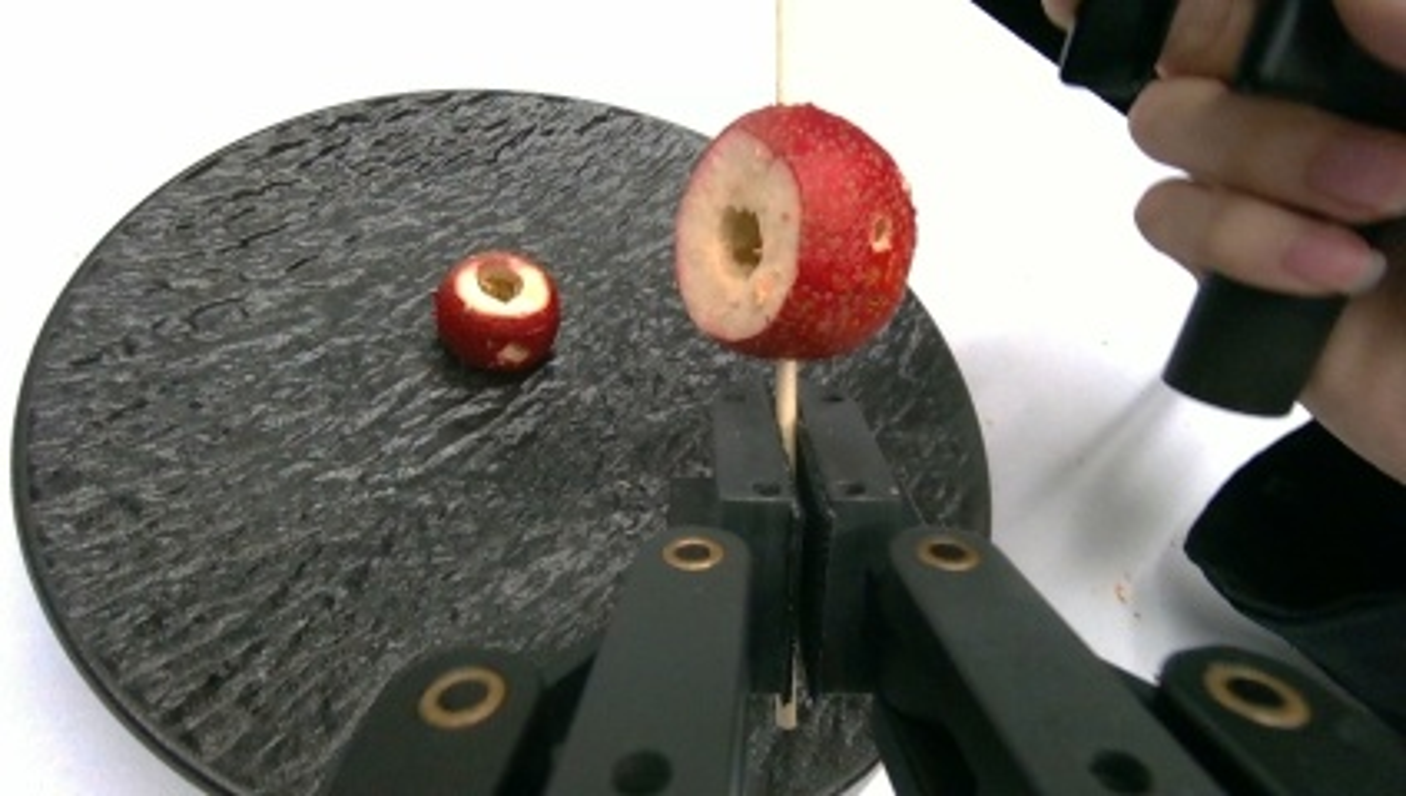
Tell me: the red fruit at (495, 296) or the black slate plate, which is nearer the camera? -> the black slate plate
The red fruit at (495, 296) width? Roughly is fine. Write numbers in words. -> twenty-seven millimetres
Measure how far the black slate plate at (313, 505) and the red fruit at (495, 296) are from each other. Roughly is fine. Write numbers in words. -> sixty-one millimetres
